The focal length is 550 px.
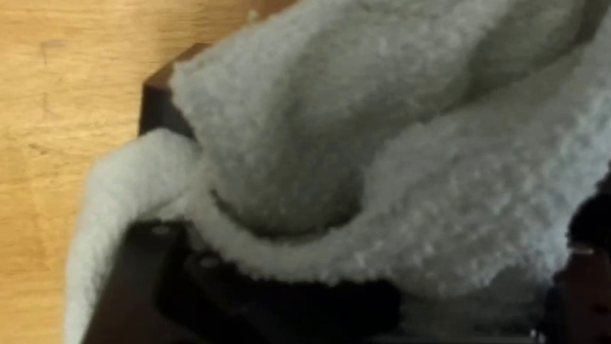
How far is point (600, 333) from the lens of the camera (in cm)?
8.7

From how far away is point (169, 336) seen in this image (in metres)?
0.088

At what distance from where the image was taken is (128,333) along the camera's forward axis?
8.9 cm

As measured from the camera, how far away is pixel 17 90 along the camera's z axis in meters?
0.253

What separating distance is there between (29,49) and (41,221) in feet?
0.278

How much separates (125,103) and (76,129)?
0.027 metres

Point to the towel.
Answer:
[402, 121]

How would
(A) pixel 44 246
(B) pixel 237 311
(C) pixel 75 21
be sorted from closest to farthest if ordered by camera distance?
(B) pixel 237 311 < (C) pixel 75 21 < (A) pixel 44 246

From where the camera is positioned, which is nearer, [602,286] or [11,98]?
[602,286]

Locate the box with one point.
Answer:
[165,111]

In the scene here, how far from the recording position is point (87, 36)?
0.248 meters

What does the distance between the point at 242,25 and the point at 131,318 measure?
18.8 cm

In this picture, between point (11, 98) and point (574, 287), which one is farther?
point (11, 98)

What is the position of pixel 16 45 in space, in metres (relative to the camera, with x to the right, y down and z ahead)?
(-0.133, -0.058, 0.247)

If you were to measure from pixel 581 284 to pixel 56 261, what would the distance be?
0.252 metres

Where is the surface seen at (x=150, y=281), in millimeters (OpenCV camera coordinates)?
(-28, 20, 102)

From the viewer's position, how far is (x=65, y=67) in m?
0.252

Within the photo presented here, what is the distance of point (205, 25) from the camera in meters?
0.252

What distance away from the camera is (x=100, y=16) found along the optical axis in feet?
0.808
